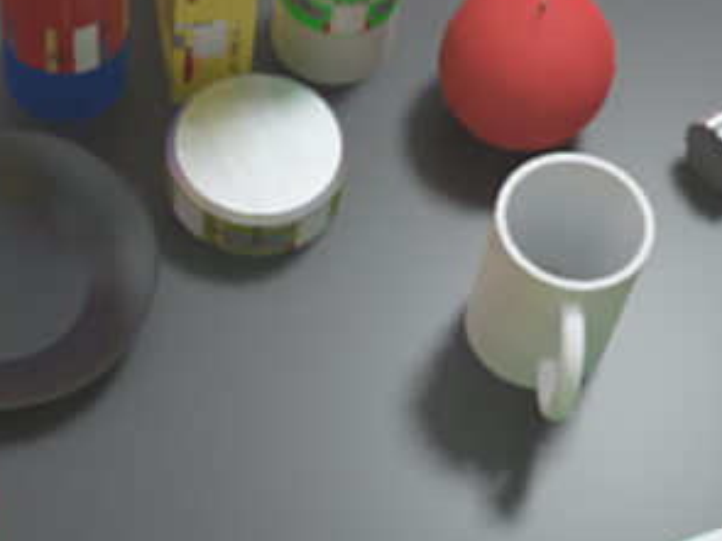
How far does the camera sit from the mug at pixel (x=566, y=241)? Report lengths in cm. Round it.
99 centimetres
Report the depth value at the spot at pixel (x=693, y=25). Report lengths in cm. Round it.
110 centimetres
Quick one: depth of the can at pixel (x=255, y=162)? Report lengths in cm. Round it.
99 centimetres
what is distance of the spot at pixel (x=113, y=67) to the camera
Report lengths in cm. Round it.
102 centimetres
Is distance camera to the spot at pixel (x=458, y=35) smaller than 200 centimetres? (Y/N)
Y
